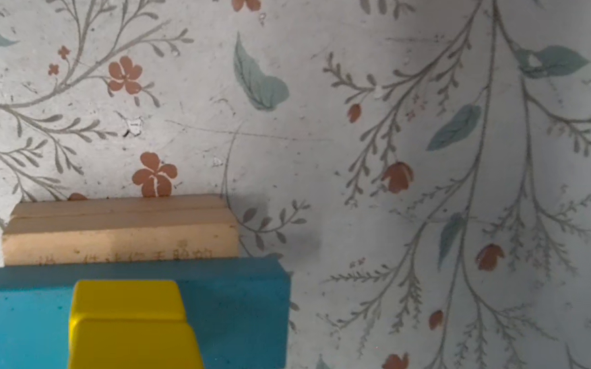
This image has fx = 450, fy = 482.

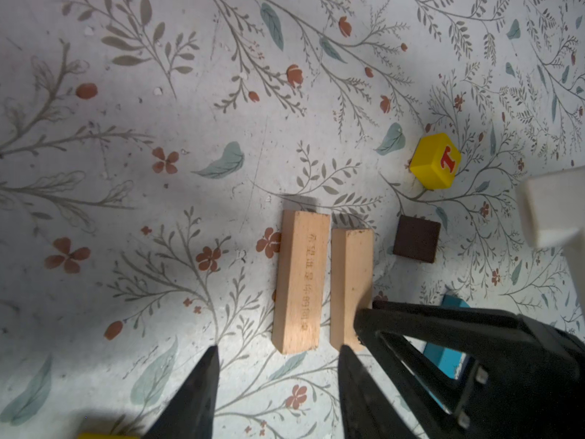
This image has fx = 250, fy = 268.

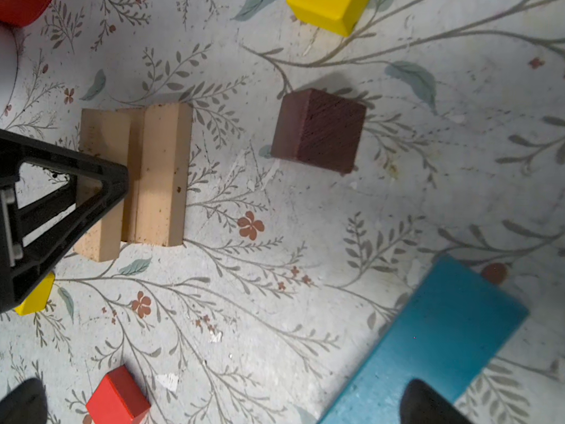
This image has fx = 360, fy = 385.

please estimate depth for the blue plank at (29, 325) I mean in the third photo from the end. 11.4cm
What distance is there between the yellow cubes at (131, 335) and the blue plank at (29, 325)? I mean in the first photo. 4.1cm
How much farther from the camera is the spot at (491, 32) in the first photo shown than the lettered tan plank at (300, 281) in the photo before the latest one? 5.9cm
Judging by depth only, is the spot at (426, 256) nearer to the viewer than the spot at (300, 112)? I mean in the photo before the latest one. No
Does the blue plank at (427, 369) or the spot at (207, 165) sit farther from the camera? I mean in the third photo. The spot at (207, 165)
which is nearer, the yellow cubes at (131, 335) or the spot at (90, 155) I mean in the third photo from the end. The yellow cubes at (131, 335)
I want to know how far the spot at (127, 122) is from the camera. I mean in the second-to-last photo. 10.6cm
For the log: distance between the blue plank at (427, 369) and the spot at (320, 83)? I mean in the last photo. 12.0cm
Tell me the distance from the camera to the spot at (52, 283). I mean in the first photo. 11.7cm
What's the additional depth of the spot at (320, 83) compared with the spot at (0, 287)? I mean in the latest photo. 5.9cm
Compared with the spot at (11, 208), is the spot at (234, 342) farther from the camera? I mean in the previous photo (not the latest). Yes
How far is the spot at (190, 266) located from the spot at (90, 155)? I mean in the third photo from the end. 5.4cm
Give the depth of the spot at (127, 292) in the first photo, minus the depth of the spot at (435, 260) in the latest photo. -4.3cm
